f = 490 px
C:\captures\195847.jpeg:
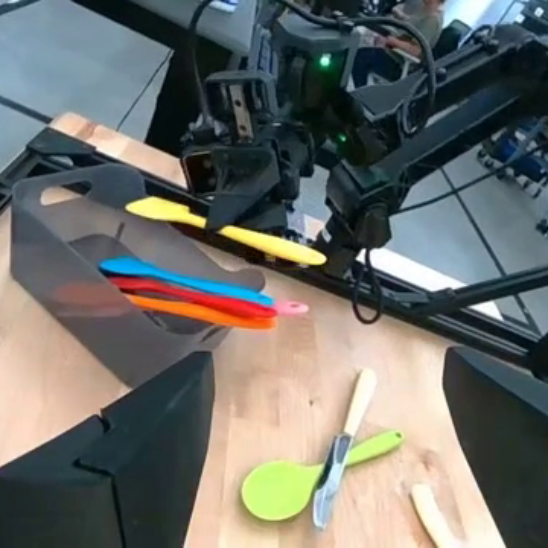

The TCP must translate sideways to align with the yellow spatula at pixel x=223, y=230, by five centimetres to the left.
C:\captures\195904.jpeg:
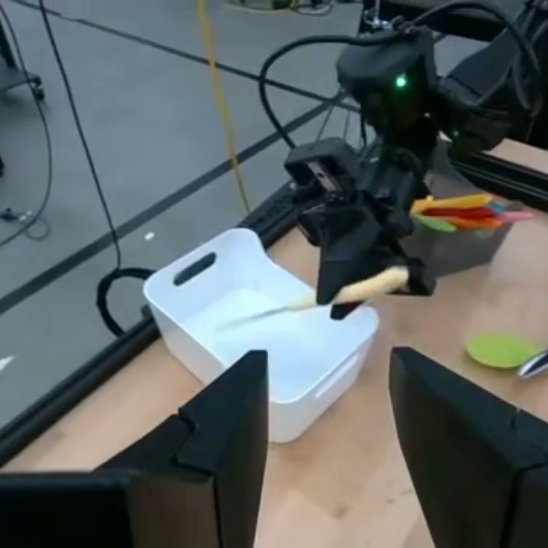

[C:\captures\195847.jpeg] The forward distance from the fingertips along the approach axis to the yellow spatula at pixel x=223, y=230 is twenty-seven centimetres.
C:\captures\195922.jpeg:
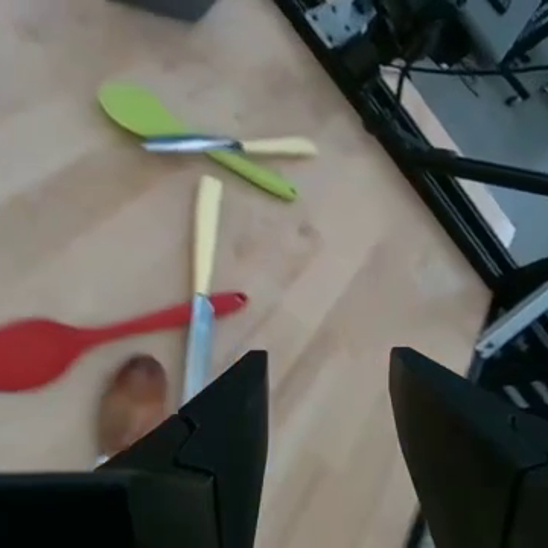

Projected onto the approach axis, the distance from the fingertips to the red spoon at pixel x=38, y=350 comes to seventeen centimetres.
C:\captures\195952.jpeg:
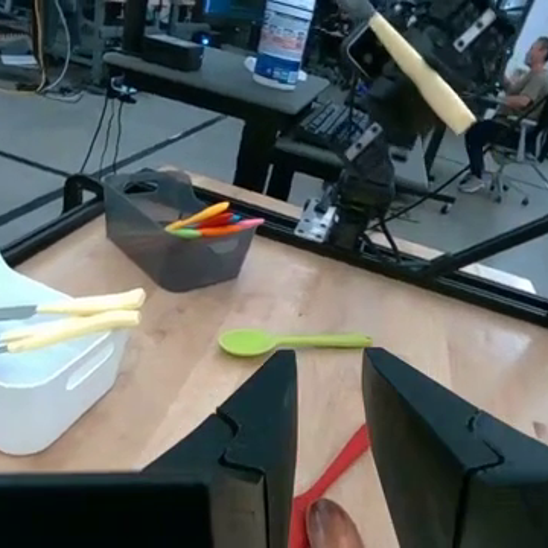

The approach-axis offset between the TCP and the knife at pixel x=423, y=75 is thirty-five centimetres.
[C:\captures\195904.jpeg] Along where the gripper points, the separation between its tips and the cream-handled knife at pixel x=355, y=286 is twenty-seven centimetres.
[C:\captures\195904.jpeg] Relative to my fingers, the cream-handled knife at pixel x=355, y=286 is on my right.
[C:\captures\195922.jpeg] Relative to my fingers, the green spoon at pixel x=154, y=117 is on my left.
